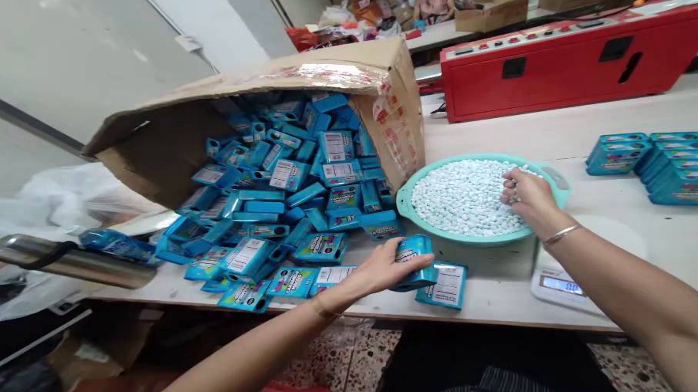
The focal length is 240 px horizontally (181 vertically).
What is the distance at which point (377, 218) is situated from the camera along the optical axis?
52.2 cm

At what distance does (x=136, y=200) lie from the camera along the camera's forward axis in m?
0.986

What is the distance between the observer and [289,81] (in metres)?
0.357

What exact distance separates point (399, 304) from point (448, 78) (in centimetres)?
84.2

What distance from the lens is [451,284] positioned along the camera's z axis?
0.401 m

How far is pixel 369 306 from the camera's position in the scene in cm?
47.1

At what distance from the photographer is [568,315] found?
318 millimetres

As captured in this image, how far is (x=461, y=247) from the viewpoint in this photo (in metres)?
0.460

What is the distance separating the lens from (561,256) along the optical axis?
10.53 inches

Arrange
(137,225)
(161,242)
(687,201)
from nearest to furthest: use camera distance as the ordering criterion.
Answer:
(687,201)
(161,242)
(137,225)

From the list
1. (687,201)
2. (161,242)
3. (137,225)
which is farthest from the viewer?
(137,225)

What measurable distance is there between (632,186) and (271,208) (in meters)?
0.832

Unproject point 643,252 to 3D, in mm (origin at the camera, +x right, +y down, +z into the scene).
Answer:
(504, 130, 320)

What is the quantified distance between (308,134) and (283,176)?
161mm

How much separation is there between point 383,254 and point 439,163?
1.152 ft

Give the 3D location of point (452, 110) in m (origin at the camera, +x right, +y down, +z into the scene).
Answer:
(0.368, -0.405, 0.825)

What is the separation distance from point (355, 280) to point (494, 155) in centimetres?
48.5

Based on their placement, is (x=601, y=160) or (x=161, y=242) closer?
(x=601, y=160)

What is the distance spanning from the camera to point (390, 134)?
44.7 cm

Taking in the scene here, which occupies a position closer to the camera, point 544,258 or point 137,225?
point 544,258

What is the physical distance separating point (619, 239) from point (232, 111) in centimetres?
108.3

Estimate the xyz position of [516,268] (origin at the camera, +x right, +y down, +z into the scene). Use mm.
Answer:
(316, 185, 402)
